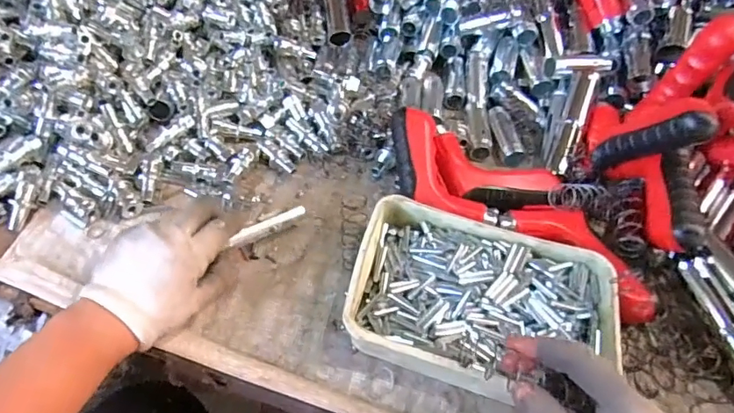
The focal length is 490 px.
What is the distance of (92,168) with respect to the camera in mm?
429

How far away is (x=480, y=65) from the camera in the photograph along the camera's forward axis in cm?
58.9

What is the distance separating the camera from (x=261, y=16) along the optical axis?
547 mm

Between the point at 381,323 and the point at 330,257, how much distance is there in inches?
3.24

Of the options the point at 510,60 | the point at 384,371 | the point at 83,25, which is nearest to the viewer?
the point at 384,371

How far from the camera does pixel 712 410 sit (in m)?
0.400

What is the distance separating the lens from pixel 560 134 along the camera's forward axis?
1.719ft

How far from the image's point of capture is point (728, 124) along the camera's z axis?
0.474 m

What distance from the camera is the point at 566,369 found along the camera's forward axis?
0.307 metres

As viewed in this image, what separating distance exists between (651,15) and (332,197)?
1.314 ft

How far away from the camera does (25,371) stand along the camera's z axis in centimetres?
29.4

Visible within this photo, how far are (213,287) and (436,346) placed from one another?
0.579ft

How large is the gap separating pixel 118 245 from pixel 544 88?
47.9 centimetres

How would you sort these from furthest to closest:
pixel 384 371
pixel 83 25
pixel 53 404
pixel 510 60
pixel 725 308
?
1. pixel 510 60
2. pixel 83 25
3. pixel 725 308
4. pixel 384 371
5. pixel 53 404

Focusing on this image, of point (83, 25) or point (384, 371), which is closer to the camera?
point (384, 371)

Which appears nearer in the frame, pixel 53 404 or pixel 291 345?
pixel 53 404

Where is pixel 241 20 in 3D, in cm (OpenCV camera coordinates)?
(-14.0, -20.8, 53.8)

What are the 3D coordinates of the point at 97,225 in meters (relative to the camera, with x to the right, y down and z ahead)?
(-0.241, 0.017, 0.423)

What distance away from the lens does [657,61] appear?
1.856 feet

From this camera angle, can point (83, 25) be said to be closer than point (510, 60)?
Yes

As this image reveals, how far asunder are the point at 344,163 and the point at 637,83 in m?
0.327

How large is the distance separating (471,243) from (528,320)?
2.91 inches

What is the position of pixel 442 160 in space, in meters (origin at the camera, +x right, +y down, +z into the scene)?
(0.072, -0.045, 0.483)
